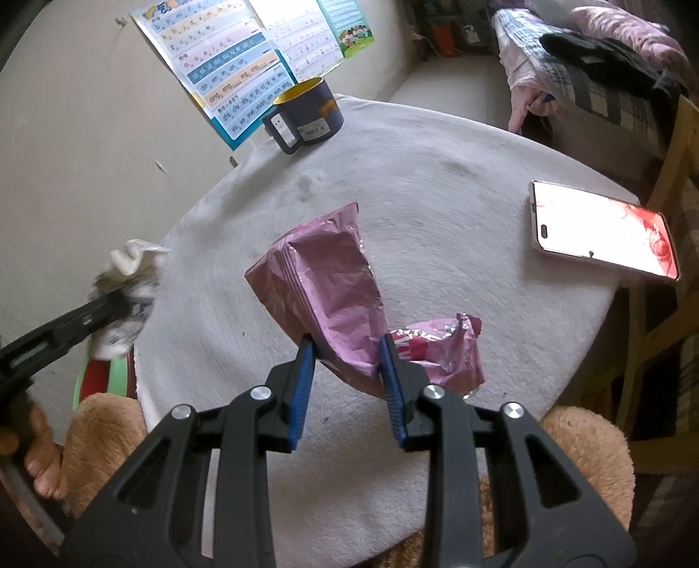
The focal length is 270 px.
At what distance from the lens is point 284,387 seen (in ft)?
0.270

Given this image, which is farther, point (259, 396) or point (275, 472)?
point (275, 472)

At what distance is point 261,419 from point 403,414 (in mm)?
42

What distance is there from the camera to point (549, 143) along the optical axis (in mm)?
303

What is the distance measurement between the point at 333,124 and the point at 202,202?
26.6cm

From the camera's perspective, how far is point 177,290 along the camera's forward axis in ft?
1.008

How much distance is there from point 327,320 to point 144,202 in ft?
2.110

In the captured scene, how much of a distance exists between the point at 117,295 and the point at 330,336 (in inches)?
5.95

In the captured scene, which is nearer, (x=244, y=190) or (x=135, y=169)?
(x=244, y=190)

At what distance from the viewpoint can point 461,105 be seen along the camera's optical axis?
1.086 meters

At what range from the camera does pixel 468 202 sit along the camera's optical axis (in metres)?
0.207

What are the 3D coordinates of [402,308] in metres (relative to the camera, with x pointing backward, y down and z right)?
(-0.183, 0.023, 0.037)

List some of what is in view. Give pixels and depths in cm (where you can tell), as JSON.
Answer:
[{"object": "blue mug", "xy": [306, 116], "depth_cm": 32.6}, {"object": "pink foil wrapper", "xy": [323, 289], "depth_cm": 12.2}, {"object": "phone", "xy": [603, 230]}]

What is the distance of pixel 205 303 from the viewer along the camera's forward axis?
0.270m

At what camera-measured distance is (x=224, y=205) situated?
1.220 ft

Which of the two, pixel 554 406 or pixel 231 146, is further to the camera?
pixel 231 146

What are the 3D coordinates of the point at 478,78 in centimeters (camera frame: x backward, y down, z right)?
(-120.1, -122.4, 81.6)

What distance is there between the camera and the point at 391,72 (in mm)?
1318
